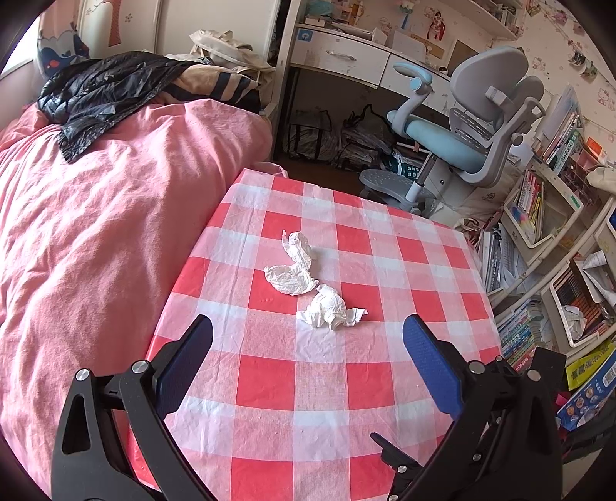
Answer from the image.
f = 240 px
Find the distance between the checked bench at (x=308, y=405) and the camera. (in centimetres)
Around 19.4 cm.
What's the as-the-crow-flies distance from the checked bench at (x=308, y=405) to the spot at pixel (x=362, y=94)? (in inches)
I'd say 62.8 in.
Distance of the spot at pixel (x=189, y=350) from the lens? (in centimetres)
Around 8.3 cm.
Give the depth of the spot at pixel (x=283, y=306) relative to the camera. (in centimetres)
26.1 cm or so.
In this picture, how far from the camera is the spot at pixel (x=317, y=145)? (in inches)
The camera is 49.3 in from the spot at pixel (x=317, y=145).
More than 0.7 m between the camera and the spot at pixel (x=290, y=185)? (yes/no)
no
